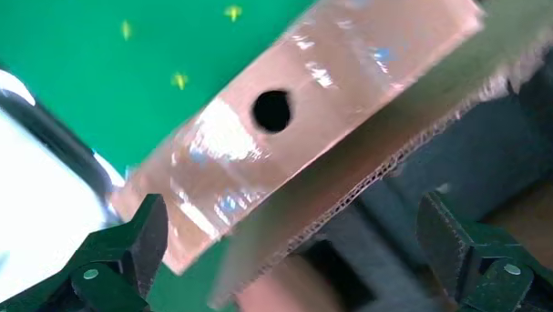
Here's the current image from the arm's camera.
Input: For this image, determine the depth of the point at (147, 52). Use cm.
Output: about 42cm
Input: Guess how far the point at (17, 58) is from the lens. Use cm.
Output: about 43cm
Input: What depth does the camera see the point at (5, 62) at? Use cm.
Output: about 43cm
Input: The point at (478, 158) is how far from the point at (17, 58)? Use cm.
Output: about 51cm
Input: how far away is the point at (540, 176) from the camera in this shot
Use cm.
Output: about 44cm
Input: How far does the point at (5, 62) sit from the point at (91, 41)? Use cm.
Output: about 10cm
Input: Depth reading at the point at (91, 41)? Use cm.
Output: about 42cm
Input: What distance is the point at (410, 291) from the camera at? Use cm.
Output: about 43cm
